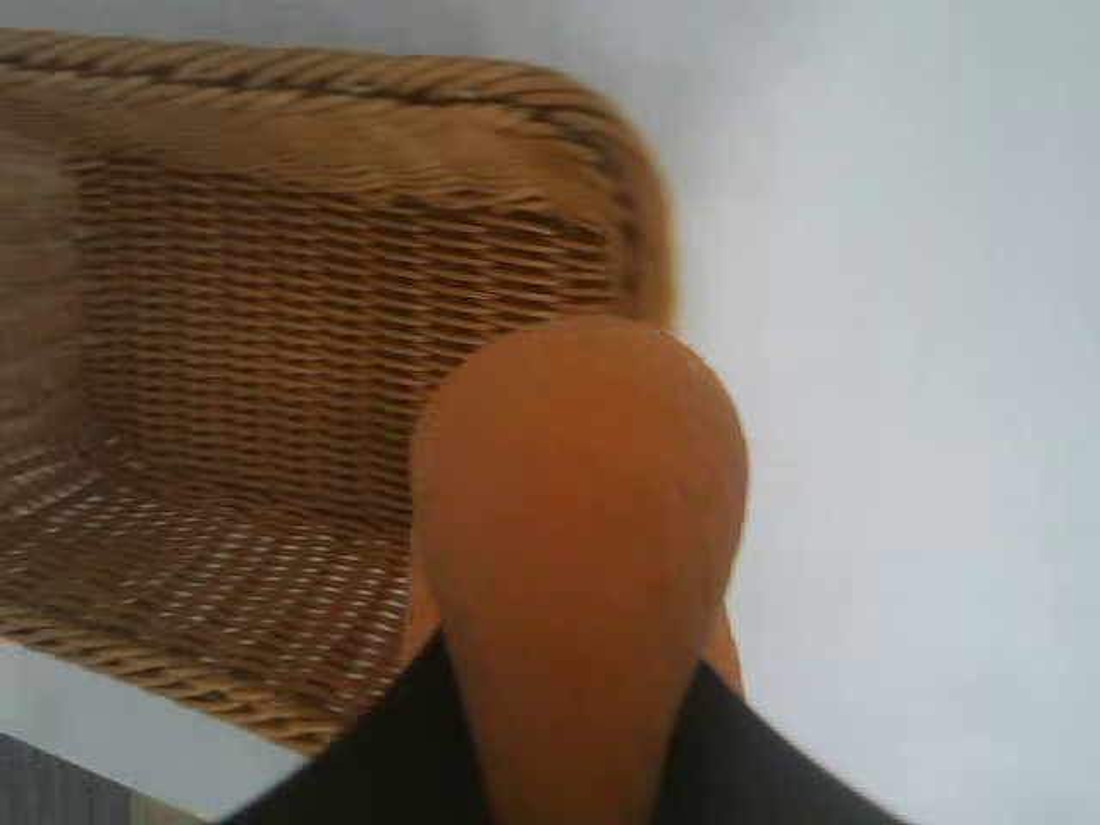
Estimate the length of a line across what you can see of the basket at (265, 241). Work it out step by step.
Actual size ≈ 18.5 cm
Edge pixels: (299, 749), (342, 53)
Size in the image = √((342 - 299)² + (749 - 53)²) = 697 px
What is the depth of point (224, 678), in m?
0.262
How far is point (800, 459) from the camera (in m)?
0.273
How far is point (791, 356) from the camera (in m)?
0.268
